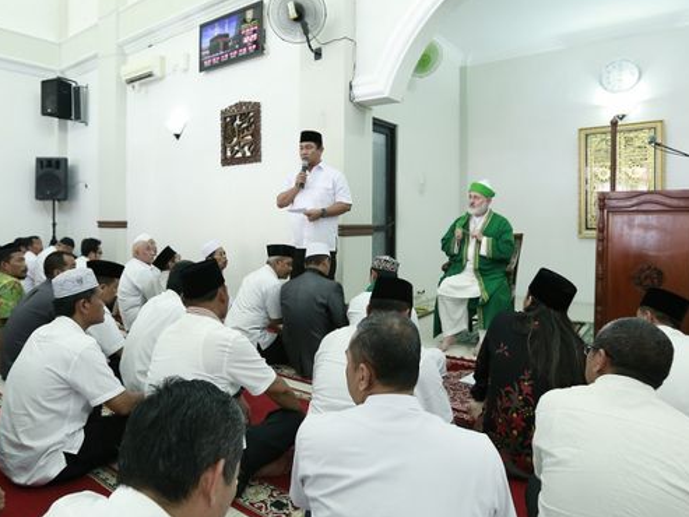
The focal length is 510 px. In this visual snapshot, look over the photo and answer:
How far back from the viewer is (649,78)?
5.94 meters

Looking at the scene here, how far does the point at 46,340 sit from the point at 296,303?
4.96ft

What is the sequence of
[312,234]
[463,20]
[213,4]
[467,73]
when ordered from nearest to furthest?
[312,234]
[213,4]
[463,20]
[467,73]

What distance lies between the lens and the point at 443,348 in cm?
421

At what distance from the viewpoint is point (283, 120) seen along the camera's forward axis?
456cm

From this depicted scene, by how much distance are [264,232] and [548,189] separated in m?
3.94

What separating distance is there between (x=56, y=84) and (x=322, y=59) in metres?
4.40

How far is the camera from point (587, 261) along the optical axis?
6.41 m

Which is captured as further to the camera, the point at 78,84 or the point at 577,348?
the point at 78,84

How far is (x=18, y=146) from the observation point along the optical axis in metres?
6.65

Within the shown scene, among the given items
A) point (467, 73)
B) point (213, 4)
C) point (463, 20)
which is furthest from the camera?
point (467, 73)

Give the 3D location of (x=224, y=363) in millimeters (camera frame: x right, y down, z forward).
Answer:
(-464, 400, 1943)

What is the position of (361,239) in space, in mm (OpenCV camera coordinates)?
(136, -172, 4393)

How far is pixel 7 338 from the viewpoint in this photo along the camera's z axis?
8.70 feet

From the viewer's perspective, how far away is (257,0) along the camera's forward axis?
15.5 ft

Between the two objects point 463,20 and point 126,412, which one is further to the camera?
point 463,20

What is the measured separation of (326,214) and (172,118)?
2637 millimetres

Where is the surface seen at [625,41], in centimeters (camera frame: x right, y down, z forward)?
(331, -259, 608)

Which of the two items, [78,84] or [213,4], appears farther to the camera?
[78,84]

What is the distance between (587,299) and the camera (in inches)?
259

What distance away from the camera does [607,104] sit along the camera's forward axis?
6201mm

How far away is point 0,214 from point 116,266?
5.07 m

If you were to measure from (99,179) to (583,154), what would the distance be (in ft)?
20.0
